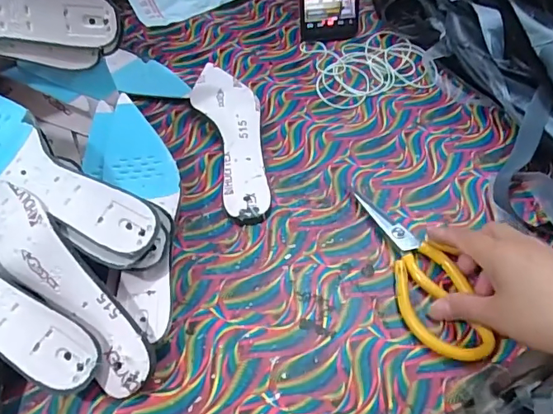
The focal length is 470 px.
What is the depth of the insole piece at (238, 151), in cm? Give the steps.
Opposite edges: (208, 62), (259, 218)
Actual size across the line of sight ~ 17.7 cm
Size in pixels = sqrt((259 - 208)**2 + (218 - 62)**2) = 164 px
Depth = focal length * actual size / size in pixels = 470 * 17.7 / 164 = 50.7 cm
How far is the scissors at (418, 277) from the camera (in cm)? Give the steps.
Opposite edges: (353, 191), (490, 355)
Actual size across the line of sight ~ 18.7 cm
Size in pixels = sqrt((490 - 353)**2 + (355 - 191)**2) = 214 px
Depth = focal length * actual size / size in pixels = 470 * 18.7 / 214 = 41.1 cm
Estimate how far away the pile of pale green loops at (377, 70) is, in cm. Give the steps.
Opposite edges: (315, 82), (436, 65)
Actual size across the line of sight ~ 15.5 cm
Size in pixels = sqrt((436 - 315)**2 + (82 - 65)**2) = 122 px
Depth = focal length * actual size / size in pixels = 470 * 15.5 / 122 = 59.7 cm
